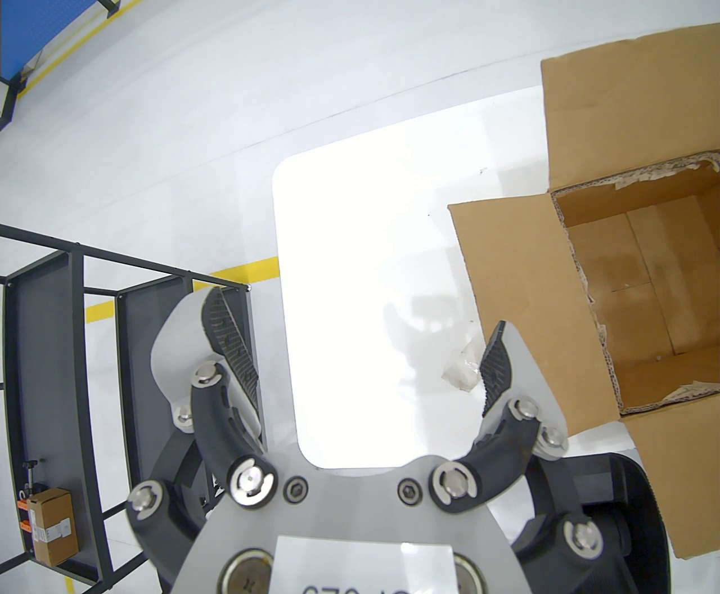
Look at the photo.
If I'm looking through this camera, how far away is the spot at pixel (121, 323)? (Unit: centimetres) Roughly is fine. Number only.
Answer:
100
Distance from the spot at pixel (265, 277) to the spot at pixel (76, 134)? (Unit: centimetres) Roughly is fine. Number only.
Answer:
200
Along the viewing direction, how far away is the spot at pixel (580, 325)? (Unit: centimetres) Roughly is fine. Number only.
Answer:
24
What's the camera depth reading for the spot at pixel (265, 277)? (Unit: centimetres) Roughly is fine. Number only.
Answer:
124
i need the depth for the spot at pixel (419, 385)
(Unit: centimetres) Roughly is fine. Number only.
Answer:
43
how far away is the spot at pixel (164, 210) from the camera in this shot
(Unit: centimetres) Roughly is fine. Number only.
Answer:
144
